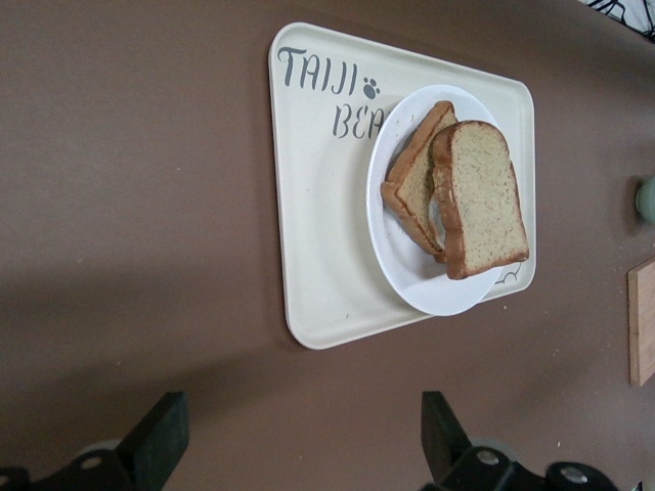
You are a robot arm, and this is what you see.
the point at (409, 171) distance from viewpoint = 345 mm
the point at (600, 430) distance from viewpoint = 706 mm
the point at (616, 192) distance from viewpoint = 713 mm
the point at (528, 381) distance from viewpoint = 554 mm
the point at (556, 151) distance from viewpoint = 579 mm
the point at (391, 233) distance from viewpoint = 380 mm
